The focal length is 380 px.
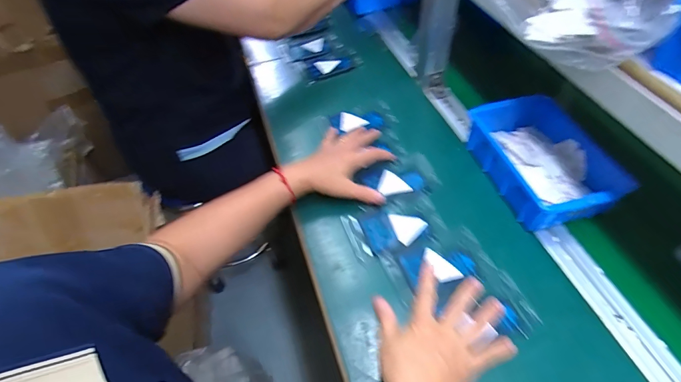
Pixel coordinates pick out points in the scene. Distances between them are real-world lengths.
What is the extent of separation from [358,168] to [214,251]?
0.236m

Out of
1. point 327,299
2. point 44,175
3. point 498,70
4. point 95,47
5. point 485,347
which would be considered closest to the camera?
point 485,347

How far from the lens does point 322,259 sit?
20.18 inches

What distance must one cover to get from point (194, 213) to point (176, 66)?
40.2 centimetres

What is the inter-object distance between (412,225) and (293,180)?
0.583ft

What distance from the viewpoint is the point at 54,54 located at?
111.6cm

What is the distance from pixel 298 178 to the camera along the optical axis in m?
0.537

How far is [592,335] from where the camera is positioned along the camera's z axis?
431 millimetres

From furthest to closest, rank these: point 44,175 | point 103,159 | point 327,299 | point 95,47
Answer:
point 103,159 → point 44,175 → point 95,47 → point 327,299

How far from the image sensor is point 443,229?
517mm

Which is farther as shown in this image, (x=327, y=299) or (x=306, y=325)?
(x=306, y=325)

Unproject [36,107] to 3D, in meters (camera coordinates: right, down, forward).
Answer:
(-0.990, -0.272, 1.215)

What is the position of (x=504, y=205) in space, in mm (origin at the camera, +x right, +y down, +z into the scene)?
(233, 20, 543)

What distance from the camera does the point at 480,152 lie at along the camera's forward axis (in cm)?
57.4

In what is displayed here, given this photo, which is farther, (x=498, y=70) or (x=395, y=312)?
(x=498, y=70)

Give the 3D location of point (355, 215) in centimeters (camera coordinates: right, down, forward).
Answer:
(2.1, 3.5, 54.3)

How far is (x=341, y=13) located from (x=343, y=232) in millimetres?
543

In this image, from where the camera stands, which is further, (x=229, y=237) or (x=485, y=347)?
(x=229, y=237)

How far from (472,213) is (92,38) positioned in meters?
0.753

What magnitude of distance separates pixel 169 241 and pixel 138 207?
20.93 inches

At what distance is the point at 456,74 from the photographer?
0.870 m

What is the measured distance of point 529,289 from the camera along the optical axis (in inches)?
18.21

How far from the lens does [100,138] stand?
1298 millimetres
